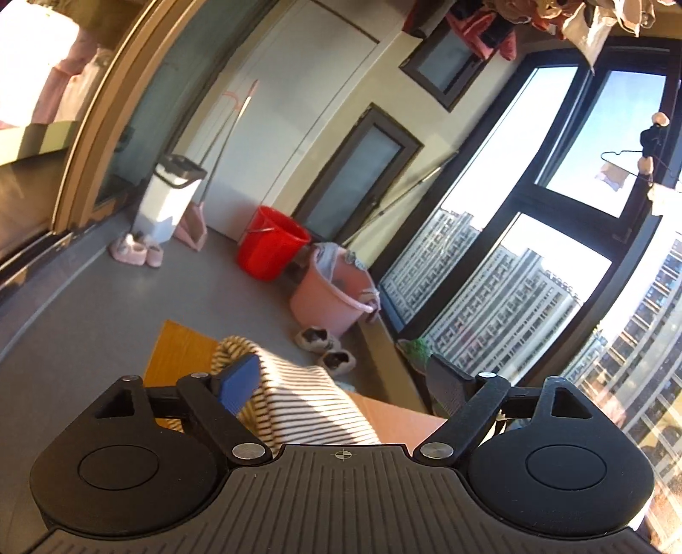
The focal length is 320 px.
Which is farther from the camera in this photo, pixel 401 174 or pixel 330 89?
pixel 401 174

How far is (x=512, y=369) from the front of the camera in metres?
1.021

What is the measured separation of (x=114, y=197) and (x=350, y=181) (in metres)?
1.354

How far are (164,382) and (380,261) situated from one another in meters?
1.942

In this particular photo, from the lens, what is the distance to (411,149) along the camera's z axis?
73.35 inches

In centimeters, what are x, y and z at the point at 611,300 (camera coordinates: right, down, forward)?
(88.2, 6.2, 75.5)

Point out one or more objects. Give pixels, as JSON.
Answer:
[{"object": "striped garment", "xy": [290, 396]}]

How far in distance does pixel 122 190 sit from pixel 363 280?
138.2cm

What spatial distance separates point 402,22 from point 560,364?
78.12 inches

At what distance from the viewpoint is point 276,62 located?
145.2 cm

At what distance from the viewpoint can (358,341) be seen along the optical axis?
1700 mm

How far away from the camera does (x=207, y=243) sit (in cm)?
166.8

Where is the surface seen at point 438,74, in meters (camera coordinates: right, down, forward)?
(0.628, -1.332, 1.660)

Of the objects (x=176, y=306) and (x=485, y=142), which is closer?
(x=176, y=306)

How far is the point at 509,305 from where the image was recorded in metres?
1.177

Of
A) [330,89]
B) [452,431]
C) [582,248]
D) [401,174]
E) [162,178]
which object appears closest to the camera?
[452,431]

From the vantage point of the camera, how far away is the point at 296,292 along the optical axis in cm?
169.1

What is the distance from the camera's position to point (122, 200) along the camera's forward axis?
117.8cm
